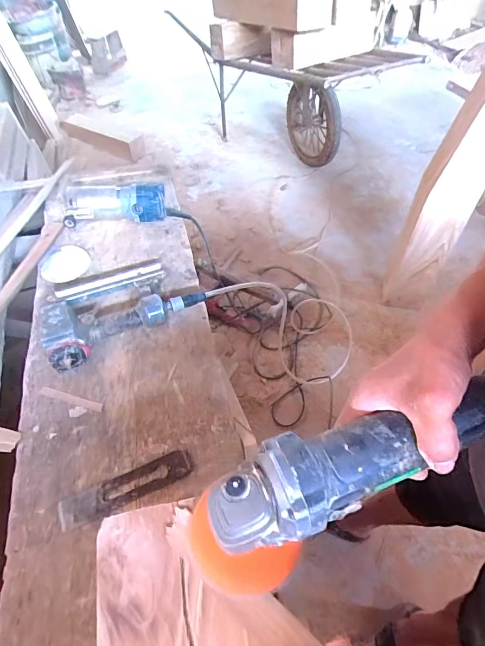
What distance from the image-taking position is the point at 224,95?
87.05 inches

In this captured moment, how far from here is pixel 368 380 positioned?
331 mm

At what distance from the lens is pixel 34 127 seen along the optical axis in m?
2.338

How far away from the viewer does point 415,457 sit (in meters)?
0.300

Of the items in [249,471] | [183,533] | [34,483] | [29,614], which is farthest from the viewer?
[34,483]

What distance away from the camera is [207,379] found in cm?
63.2

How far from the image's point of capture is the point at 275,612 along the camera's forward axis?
30.5cm

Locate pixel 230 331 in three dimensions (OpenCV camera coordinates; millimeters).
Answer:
(-48, 33, 1514)

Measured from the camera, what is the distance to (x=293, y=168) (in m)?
2.206

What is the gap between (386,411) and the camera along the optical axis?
0.319 metres

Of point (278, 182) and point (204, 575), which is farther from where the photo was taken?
point (278, 182)

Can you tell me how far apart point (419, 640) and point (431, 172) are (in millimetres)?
1223

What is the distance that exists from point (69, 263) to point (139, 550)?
23.95 inches

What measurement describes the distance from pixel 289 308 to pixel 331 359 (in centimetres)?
25.3

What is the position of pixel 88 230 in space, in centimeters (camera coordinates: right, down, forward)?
(-33.7, -20.3, 84.9)

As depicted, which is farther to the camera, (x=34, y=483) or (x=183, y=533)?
(x=34, y=483)

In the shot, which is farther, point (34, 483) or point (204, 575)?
point (34, 483)

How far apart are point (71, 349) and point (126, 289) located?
0.167m

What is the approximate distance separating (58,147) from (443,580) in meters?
2.528

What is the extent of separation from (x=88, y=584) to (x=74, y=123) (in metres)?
2.422

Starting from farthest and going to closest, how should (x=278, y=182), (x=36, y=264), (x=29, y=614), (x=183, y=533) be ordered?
(x=278, y=182) → (x=36, y=264) → (x=29, y=614) → (x=183, y=533)

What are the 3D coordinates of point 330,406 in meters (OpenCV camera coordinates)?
(0.307, 0.290, 1.354)

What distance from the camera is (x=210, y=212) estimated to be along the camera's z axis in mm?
1935
